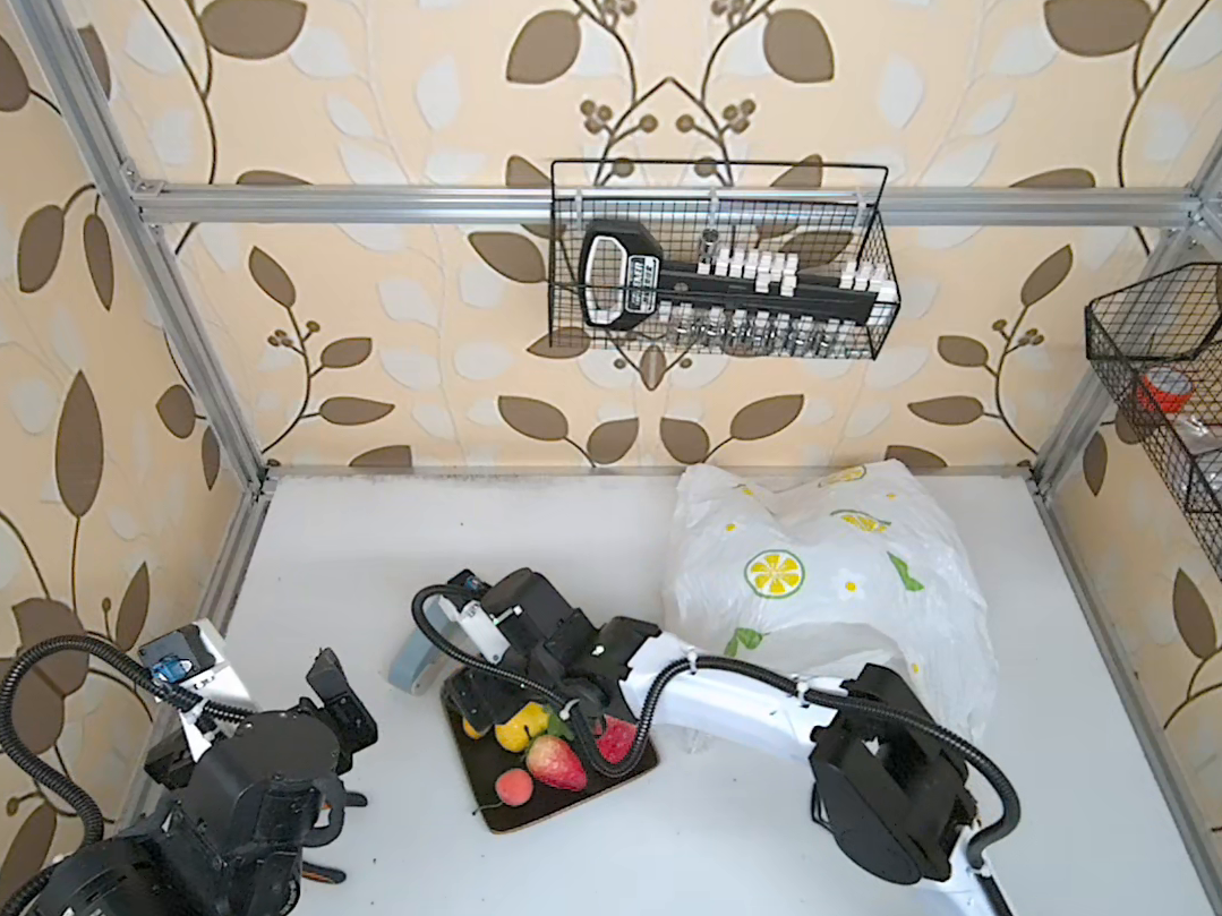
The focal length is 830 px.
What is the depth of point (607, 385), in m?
1.141
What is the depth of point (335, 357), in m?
1.115
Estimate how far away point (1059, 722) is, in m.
0.966
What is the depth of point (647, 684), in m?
0.642
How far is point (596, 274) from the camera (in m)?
0.870
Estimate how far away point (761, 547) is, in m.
0.926
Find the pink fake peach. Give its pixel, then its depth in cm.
(515, 786), 88.4 cm
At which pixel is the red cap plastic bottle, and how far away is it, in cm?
(1219, 461), 71.4 cm
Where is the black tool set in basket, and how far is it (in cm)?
(625, 283), 86.1 cm
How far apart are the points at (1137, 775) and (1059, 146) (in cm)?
70.4
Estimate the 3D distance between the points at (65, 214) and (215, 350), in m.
0.264
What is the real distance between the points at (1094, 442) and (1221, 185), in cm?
37.5
